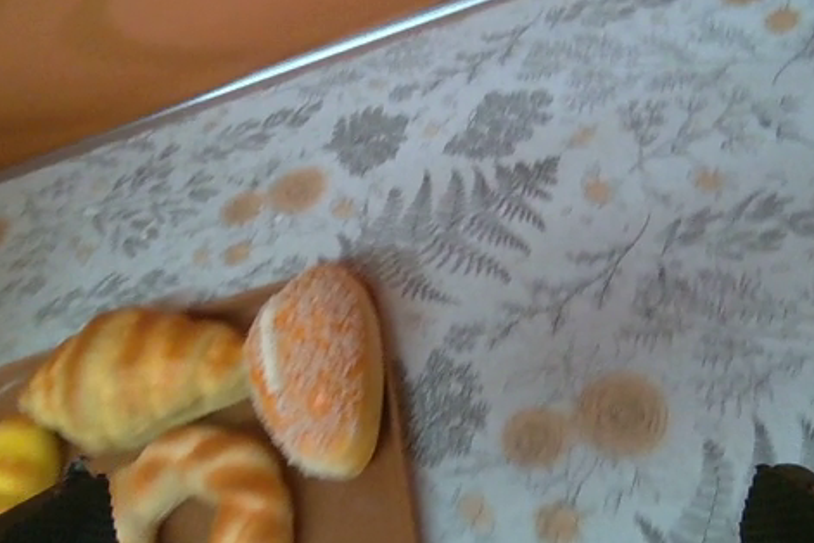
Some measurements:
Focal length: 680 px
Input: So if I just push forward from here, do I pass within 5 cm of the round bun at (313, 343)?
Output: no
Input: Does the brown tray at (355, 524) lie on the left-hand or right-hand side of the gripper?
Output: left
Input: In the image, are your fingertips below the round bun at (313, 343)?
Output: yes
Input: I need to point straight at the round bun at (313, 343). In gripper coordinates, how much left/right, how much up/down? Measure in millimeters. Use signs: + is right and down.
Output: -49, 90
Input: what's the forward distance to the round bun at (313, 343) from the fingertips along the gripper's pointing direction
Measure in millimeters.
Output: 185
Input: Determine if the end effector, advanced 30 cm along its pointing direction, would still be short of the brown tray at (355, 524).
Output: no
